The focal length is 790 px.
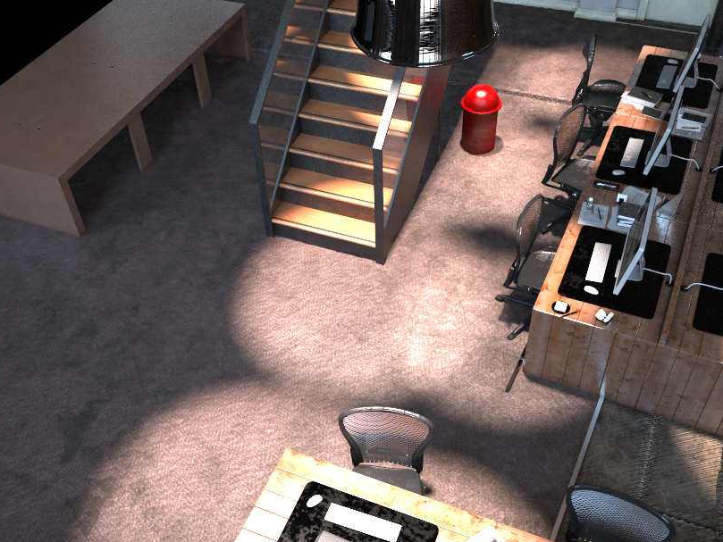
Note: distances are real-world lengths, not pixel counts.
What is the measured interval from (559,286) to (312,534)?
8.70ft

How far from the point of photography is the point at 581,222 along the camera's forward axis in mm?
6470

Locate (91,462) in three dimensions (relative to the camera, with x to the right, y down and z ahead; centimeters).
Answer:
(-202, 143, 583)

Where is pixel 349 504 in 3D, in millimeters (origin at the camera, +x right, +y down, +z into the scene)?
(-70, 1393, 4708)

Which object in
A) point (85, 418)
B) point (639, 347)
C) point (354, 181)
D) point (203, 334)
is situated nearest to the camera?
point (639, 347)

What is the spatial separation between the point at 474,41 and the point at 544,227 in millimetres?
5354

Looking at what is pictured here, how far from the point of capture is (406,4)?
7.25 ft

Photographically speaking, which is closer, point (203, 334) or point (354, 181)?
point (203, 334)

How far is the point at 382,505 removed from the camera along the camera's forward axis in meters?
4.69

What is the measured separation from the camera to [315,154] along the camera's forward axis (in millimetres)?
7405

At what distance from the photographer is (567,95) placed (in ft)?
30.0

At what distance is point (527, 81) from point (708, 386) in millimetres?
4902

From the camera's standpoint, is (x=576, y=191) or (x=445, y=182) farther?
(x=445, y=182)

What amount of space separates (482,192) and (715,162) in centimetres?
210

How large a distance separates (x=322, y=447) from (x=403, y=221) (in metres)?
2.60

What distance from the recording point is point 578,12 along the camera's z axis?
10.5 m

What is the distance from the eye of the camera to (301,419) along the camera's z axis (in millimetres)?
6053

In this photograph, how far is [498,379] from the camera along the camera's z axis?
6246mm

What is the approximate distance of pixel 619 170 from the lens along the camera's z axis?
688 cm

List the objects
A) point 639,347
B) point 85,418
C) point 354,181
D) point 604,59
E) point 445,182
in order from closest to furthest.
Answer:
point 639,347, point 85,418, point 354,181, point 445,182, point 604,59

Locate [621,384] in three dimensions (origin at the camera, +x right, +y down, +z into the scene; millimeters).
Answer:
(1927, 843, 5935)

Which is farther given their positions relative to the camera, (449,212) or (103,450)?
(449,212)

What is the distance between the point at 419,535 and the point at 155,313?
11.1ft
